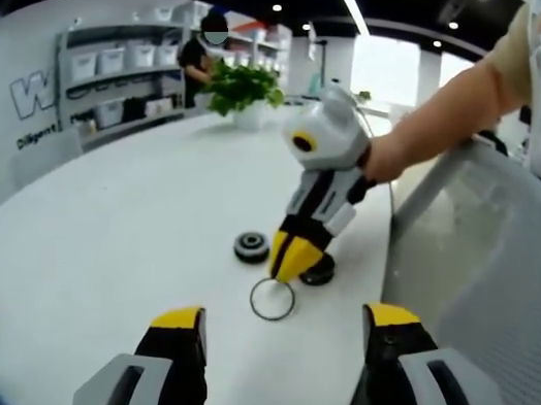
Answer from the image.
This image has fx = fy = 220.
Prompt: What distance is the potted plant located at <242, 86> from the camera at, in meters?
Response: 0.775m

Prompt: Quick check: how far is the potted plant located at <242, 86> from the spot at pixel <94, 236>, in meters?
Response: 0.736m

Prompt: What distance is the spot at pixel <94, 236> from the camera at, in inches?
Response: 11.0in

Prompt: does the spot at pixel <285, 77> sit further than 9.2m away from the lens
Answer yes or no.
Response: no

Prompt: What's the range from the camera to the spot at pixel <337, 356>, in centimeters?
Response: 15.3cm

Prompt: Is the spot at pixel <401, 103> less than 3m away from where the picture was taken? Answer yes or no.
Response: no

